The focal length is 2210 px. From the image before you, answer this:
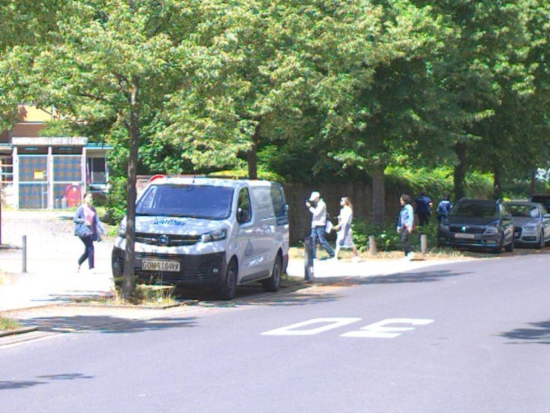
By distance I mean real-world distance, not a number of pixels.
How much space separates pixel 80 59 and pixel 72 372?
41.4ft

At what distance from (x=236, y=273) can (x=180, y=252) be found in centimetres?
94

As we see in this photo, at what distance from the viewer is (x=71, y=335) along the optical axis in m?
25.1

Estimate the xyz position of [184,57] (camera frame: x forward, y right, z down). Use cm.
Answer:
(3118, -127, -210)

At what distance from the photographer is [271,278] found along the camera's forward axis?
3595cm

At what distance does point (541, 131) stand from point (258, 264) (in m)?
41.7

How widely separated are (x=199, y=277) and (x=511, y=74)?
30871mm

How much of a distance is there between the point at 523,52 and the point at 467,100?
10.8 ft

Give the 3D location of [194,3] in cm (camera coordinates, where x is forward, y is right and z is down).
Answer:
(3178, -116, -290)

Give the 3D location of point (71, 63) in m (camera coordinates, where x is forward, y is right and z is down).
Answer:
(30.84, -2.85, -1.99)

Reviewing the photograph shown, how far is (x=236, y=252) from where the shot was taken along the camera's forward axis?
3424cm

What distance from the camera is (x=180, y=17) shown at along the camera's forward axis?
107 ft

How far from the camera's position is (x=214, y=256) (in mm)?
34130

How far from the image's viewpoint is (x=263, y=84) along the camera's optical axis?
38.4 m

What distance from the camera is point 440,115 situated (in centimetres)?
5561

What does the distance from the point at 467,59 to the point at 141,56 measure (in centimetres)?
3532

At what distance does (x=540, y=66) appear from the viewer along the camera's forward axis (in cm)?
6423

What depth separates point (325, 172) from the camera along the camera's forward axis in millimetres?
65079
